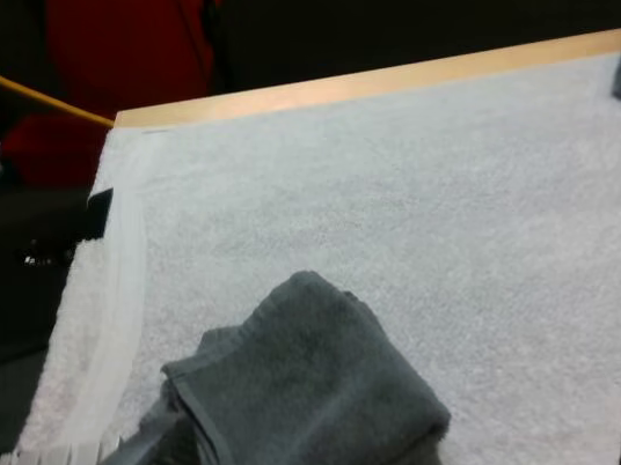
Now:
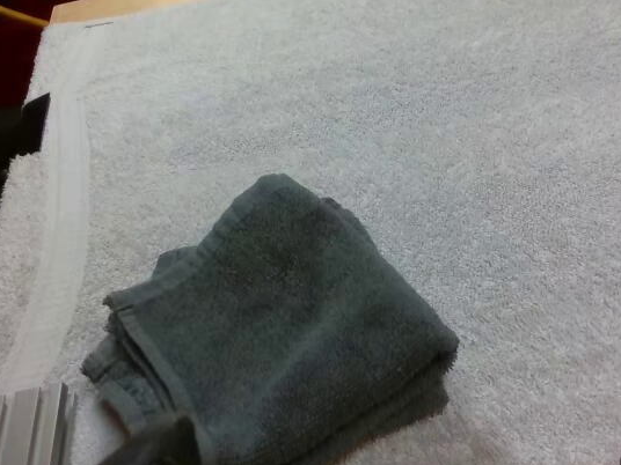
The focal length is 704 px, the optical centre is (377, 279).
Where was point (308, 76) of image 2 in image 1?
[334, 188]
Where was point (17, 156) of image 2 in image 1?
[83, 241]
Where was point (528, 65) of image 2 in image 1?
[519, 189]
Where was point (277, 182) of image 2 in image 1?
[307, 277]
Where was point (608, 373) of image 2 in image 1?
[574, 450]
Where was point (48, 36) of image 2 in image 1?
[112, 138]
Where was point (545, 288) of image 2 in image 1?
[525, 376]
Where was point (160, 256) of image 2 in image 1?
[204, 333]
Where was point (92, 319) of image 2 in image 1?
[144, 385]
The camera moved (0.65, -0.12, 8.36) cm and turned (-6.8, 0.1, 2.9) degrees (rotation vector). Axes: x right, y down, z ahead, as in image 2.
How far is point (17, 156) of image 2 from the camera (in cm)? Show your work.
Same point in image 1: (83, 241)
Lens distortion: small
With the camera's turn undone = (83, 241) rotated by (6.8, -0.1, -2.9) degrees = (74, 172)
Shift in x = 74 - 17 = 57 px
Pixels from centre = 74 - 377 = -303 px
Depth = (focal length * move right - pixels from centre * move ahead) / shift = (704 * 0.65 - (-303) * 8.36) / 57 = (457.6 - (-2533.08)) / 57 = 2990.68 / 57 = 52.5 cm
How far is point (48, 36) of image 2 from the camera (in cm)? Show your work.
Same point in image 1: (112, 138)
Lens distortion: small
With the camera's turn undone = (112, 138) rotated by (6.8, -0.1, -2.9) degrees = (93, 63)
Shift in x = 93 - 48 = 45 px
Pixels from centre = 93 - 377 = -284 px
Depth = (focal length * move right - pixels from centre * move ahead) / shift = (704 * 0.65 - (-284) * 8.36) / 45 = (457.6 - (-2374.24)) / 45 = 2831.84 / 45 = 62.9 cm
